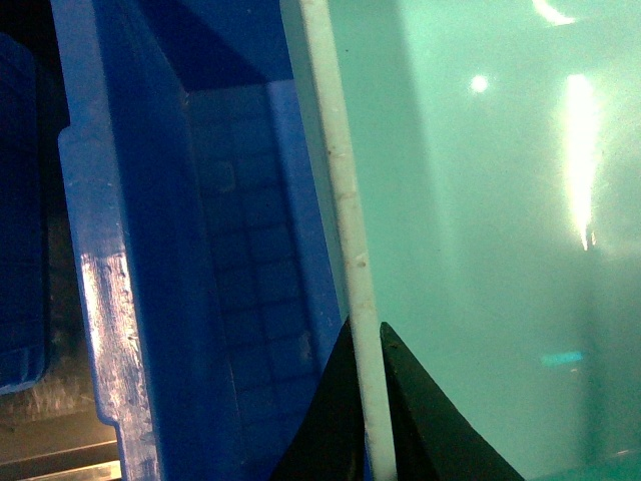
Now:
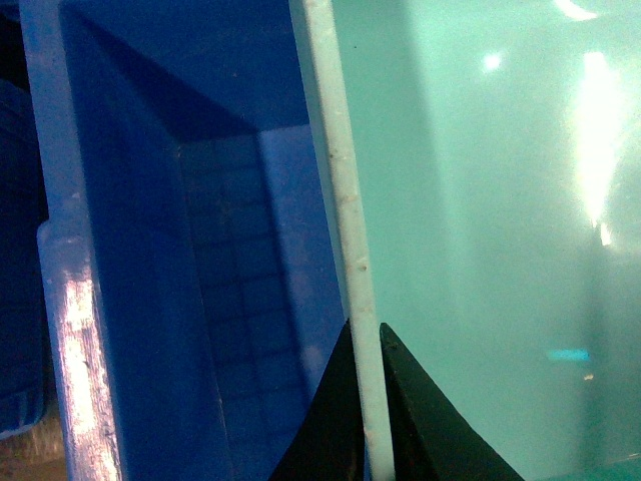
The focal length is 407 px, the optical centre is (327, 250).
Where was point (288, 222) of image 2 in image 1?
[297, 175]
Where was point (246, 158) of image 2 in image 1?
[255, 109]
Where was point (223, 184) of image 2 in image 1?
[232, 135]
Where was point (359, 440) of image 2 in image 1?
on the gripper
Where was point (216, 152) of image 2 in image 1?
[225, 102]
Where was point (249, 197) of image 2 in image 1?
[258, 149]
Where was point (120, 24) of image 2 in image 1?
out of view
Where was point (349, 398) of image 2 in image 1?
on the gripper
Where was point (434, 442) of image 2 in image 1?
on the gripper
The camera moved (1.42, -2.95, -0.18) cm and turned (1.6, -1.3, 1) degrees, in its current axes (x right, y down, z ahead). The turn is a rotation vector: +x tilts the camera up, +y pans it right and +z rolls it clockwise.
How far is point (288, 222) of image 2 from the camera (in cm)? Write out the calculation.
Match in image 1: (297, 175)
Lens distortion: small
With the camera's turn undone = (297, 175) rotated by (-1.6, 1.3, -1) degrees = (305, 187)
Shift in y = 187 − 222 = -35 px
Pixels from centre = 187 − 250 = -63 px
Depth = (focal length × move down − pixels from centre × move ahead) ÷ shift = (407 × (-2.95) − (-63) × (-0.18)) ÷ (-35) = (-1200.65 − 11.34) ÷ (-35) = -1211.99 ÷ (-35) = 34.6 cm
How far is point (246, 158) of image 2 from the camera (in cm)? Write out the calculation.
Match in image 1: (255, 109)
Lens distortion: small
With the camera's turn undone = (255, 109) rotated by (-1.6, 1.3, -1) degrees = (263, 123)
Shift in y = 123 − 158 = -35 px
Pixels from centre = 123 − 250 = -127 px
Depth = (focal length × move down − pixels from centre × move ahead) ÷ shift = (407 × (-2.95) − (-127) × (-0.18)) ÷ (-35) = (-1200.65 − 22.86) ÷ (-35) = -1223.51 ÷ (-35) = 35.0 cm
